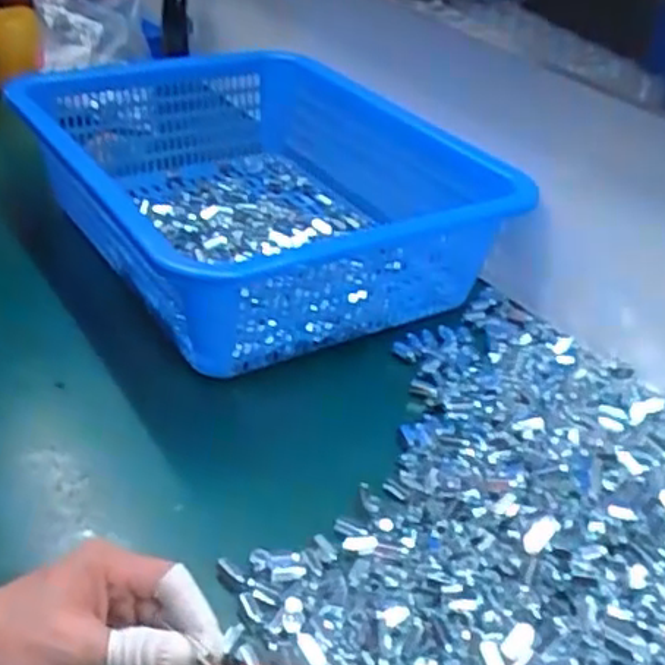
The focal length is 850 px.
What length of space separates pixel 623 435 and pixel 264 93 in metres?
0.555

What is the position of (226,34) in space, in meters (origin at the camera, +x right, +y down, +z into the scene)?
(-0.135, -0.380, 1.067)

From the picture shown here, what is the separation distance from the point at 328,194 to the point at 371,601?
54.6 cm

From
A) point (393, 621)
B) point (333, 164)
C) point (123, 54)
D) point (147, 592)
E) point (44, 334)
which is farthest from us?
point (123, 54)

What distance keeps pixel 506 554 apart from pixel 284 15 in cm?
70.1

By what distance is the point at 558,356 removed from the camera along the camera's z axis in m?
0.754

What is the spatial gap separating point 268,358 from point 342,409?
2.89 inches

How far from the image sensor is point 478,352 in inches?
29.22

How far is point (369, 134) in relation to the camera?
0.882 metres

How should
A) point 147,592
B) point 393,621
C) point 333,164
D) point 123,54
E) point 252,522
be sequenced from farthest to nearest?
point 123,54 > point 333,164 > point 252,522 > point 393,621 > point 147,592

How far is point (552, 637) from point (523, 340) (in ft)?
1.108

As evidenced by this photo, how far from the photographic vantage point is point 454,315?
79.2 centimetres

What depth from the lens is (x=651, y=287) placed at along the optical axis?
0.760 m

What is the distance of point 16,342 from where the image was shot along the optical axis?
0.791m

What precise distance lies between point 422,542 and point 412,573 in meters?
0.030

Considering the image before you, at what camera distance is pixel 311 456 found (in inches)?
24.16

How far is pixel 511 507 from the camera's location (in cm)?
54.9

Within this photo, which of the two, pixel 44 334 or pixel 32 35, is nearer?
pixel 44 334

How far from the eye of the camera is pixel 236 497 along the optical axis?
0.595 metres

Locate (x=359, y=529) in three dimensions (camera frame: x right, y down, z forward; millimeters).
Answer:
(18, 130, 565)

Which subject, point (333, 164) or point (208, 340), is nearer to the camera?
point (208, 340)

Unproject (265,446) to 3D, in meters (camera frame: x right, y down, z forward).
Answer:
(-0.049, 0.083, 0.620)

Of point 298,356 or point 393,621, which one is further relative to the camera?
point 298,356
